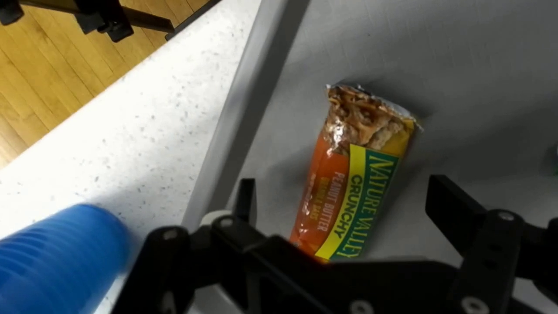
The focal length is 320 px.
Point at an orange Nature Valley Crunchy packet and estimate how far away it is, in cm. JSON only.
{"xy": [369, 125], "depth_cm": 15.5}
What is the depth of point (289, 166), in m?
0.190
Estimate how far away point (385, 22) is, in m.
0.162
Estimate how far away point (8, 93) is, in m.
1.186
